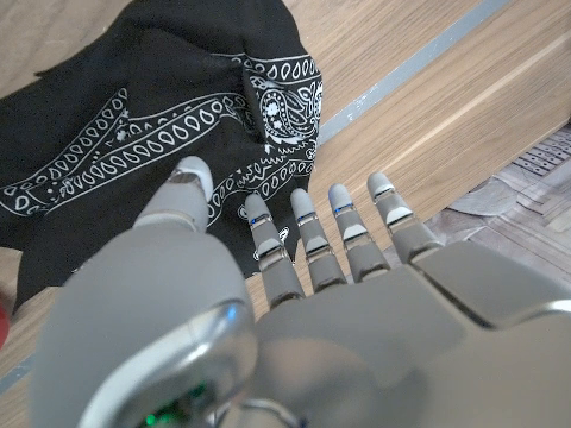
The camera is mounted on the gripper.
How far off is the surface at (45, 193) from whoever took this picture (cm)? Reply in plain English.
Answer: That's 20.6 centimeters.
For this image, is the camera closer to the surface at (409, 155) or not, when compared with the surface at (50, 45)?
Answer: no
depth of the surface at (36, 73)
I need it in cm. Reply in plain English.
Answer: It's 18.0 centimeters away.
Which lies at a shorter distance from the camera: the surface at (250, 265) or the surface at (459, 215)? Reply in plain English.
Answer: The surface at (250, 265) is nearer the lens.
